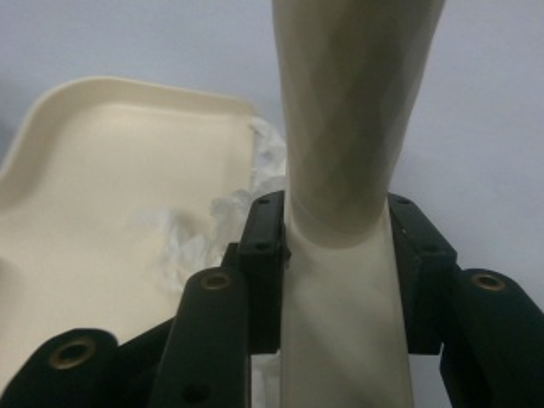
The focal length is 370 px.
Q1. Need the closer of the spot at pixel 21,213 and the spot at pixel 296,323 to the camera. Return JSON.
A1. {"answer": "spot at pixel 296,323"}

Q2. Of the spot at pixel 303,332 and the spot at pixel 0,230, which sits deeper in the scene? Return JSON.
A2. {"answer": "spot at pixel 0,230"}

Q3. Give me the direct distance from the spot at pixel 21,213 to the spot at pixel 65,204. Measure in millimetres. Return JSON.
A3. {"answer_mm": 17}

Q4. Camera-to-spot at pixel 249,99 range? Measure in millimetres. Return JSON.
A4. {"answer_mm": 218}

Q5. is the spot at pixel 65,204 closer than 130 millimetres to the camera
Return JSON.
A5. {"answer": false}

